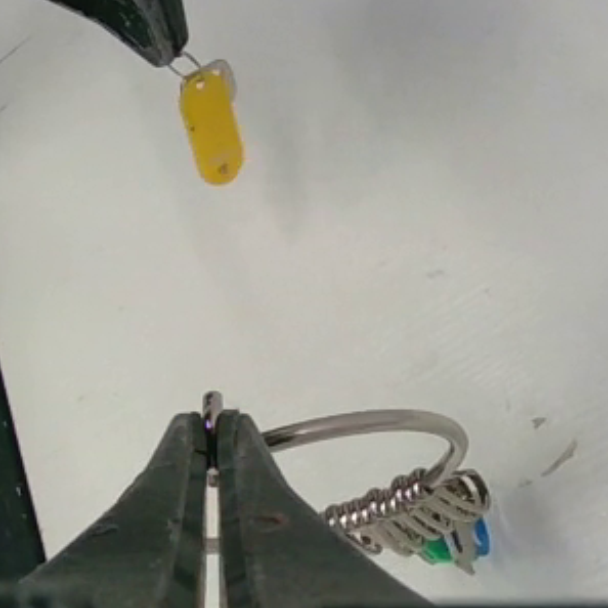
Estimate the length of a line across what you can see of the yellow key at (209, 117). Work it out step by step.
Actual size ≈ 4.5 cm
Edge pixels: (201, 69), (221, 182)
Size in the image = √((221 - 201)² + (182 - 69)²) = 115 px
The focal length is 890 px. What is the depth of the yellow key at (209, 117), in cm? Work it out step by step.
Depth = focal length × actual size / size in the image = 890 × 4.5 / 115 = 34.8 cm
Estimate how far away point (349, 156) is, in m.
0.42
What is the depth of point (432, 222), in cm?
38.7
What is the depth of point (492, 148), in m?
0.38
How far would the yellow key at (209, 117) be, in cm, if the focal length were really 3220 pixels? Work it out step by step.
Depth = focal length × actual size / size in the image = 3220 × 4.5 / 115 = 126.0 cm
